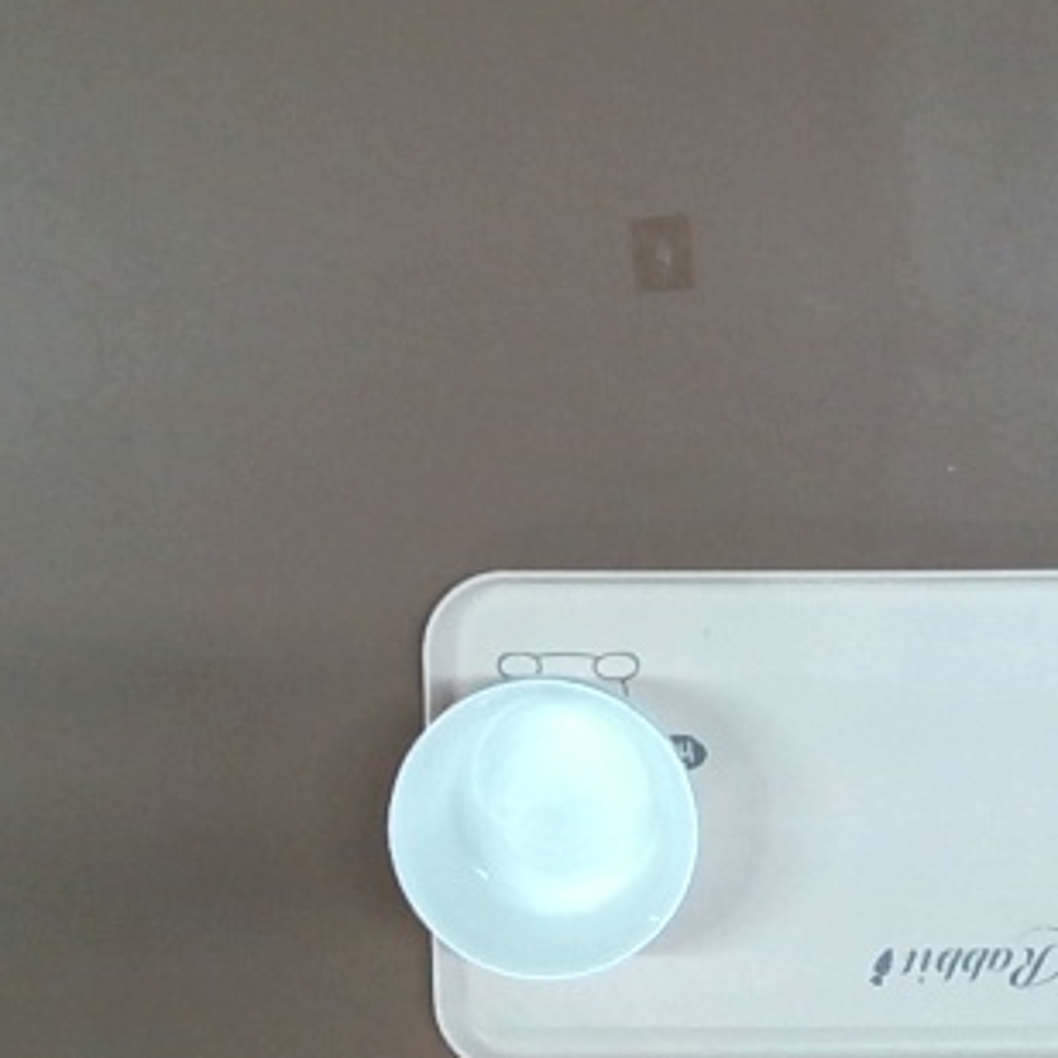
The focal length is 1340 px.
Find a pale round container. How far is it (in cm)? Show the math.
Location: (544, 819)
Edges: (389, 829), (695, 829)
Size in the image = 695 - 389 = 306 px
Actual size ~ 11.8 cm
Distance = focal length * actual size / size in the image = 1340 * 11.8 / 306 = 51.7 cm
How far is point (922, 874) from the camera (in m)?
0.569
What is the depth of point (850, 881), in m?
0.570
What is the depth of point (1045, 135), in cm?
53.0
